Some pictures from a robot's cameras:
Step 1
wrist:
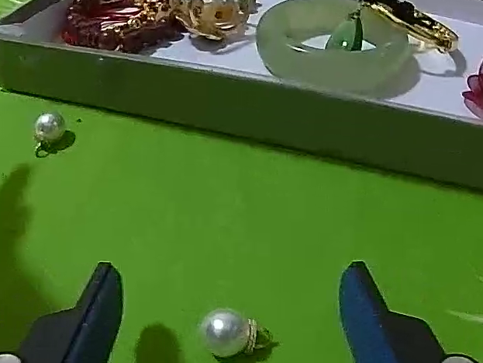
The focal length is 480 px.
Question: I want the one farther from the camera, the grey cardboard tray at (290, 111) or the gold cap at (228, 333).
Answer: the grey cardboard tray

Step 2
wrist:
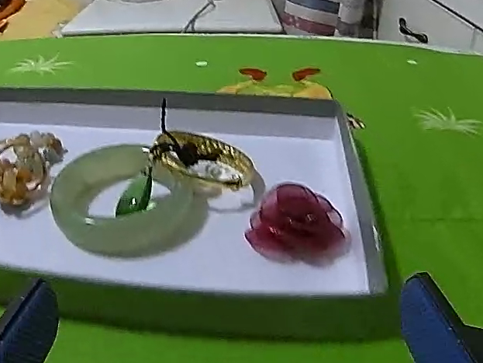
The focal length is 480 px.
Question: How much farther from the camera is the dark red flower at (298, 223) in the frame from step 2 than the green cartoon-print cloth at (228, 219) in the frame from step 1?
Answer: 6.1 cm

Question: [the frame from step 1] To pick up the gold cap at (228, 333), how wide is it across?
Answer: 1.6 cm

